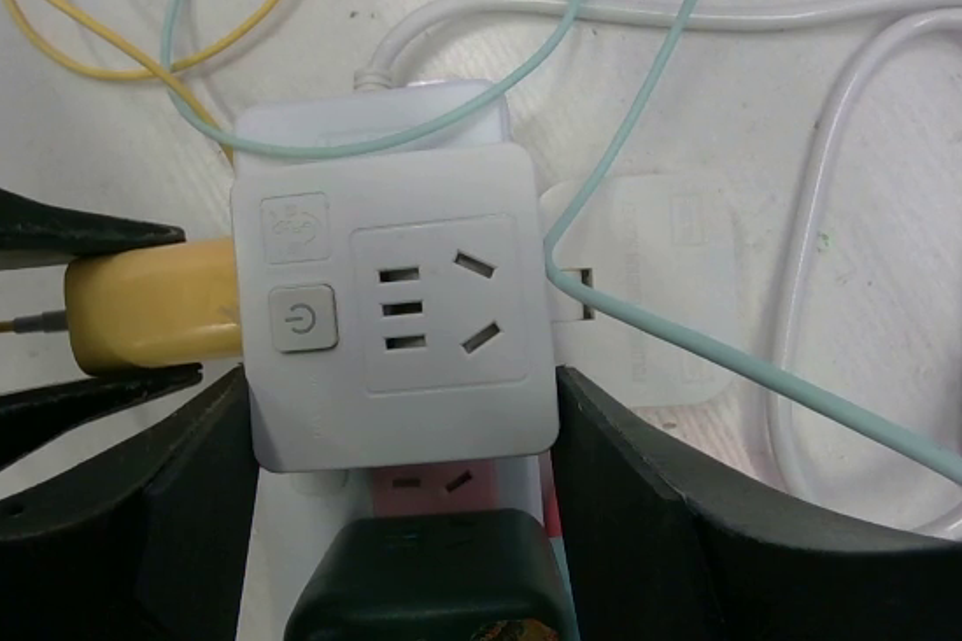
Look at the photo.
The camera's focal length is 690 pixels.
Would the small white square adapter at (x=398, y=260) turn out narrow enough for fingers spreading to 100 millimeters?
yes
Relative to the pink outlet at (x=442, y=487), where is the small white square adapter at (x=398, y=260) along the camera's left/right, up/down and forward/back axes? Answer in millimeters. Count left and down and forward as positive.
(10, -58, -55)
